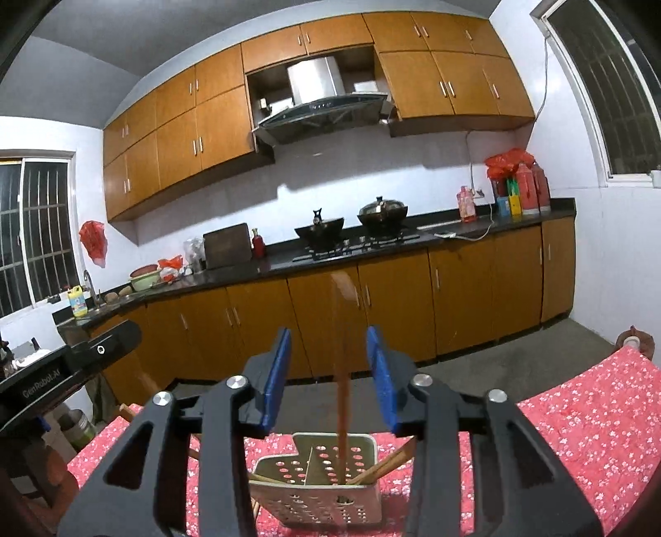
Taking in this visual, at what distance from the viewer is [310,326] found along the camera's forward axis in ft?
4.584

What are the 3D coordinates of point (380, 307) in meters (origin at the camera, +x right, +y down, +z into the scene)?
(0.268, 0.210, 1.335)

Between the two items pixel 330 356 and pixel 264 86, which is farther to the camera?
pixel 264 86

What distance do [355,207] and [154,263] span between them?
6.459 ft

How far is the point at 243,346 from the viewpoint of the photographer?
1474 millimetres

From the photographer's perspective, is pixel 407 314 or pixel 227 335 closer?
pixel 407 314

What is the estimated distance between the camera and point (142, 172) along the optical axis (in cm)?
153.2

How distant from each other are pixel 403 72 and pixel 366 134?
1.866ft

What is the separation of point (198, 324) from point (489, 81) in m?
2.616

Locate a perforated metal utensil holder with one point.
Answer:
[318,492]

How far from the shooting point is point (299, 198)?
1.832m

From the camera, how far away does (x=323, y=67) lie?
1.324 metres

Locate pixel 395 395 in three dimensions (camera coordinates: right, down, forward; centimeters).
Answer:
(2.0, 4.0, 7.0)

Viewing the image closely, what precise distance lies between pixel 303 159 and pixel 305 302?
1082mm

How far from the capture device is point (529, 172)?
1.245 metres

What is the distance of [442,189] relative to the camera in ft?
5.613

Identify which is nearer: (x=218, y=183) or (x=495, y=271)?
(x=495, y=271)

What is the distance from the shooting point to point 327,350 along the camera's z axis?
142.5 centimetres

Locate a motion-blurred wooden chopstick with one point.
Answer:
[342,372]
